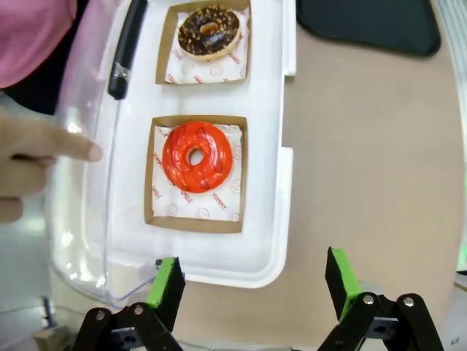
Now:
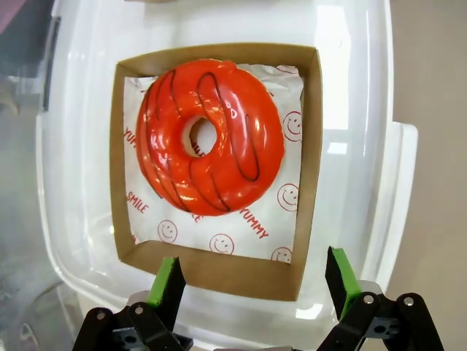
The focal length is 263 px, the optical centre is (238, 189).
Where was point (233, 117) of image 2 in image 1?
[211, 146]
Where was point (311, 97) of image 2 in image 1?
[245, 139]
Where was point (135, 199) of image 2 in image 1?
[155, 191]
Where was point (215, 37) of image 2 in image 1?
[201, 109]
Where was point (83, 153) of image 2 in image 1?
[118, 167]
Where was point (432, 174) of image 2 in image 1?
[310, 172]
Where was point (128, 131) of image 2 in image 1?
[155, 154]
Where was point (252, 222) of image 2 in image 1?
[218, 201]
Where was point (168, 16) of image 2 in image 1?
[176, 95]
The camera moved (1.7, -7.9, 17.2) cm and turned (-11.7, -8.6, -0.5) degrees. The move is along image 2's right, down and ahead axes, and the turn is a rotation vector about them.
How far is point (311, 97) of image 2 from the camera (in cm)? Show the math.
Match in image 1: (245, 139)
Lens distortion: too large to triangulate
Estimated depth: about 13.5 cm
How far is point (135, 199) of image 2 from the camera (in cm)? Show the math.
Match in image 1: (155, 191)
Lens distortion: too large to triangulate
Estimated depth: about 19.1 cm
